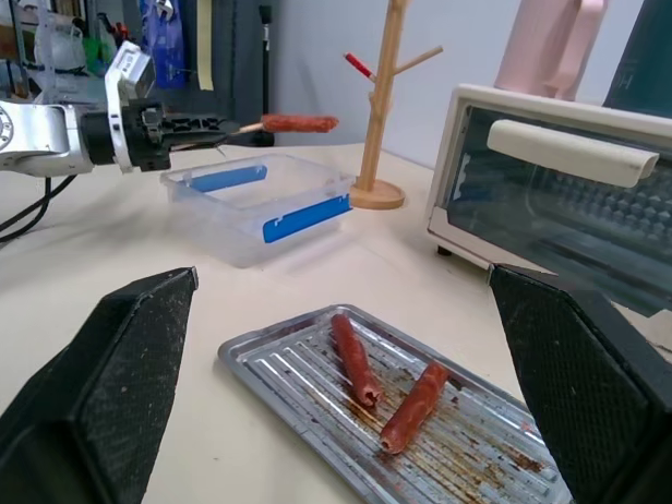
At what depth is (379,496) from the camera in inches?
8.15

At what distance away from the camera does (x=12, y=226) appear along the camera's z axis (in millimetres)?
419

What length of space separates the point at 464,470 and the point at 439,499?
2.5 centimetres

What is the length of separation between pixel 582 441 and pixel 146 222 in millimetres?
477

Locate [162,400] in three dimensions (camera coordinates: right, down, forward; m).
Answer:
(-0.033, 0.028, 0.080)

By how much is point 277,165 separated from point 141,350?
0.529 metres

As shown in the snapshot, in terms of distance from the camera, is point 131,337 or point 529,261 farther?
point 529,261

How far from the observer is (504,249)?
433mm

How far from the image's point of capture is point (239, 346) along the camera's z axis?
0.282 m

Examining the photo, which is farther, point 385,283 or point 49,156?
point 385,283

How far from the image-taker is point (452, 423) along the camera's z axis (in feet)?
0.834

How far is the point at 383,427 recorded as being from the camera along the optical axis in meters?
0.245

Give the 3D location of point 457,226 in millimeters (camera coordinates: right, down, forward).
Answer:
(130, -28, 464)

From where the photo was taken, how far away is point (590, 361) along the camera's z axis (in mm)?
66

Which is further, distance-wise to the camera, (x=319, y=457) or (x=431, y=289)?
(x=431, y=289)

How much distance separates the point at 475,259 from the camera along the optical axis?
448 mm
